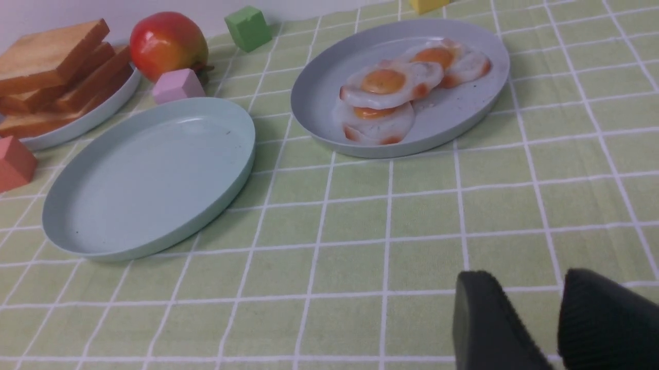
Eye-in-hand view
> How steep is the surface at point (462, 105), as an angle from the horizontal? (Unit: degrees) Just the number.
1
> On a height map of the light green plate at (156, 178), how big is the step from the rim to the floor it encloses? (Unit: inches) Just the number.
0.7
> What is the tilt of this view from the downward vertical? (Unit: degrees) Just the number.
48
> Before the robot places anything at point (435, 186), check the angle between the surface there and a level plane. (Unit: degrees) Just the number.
0
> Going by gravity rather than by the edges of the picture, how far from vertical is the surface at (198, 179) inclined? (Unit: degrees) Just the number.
89
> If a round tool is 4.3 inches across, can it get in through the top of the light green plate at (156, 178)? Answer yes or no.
yes
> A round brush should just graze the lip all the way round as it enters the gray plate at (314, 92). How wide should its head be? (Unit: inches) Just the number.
7.1
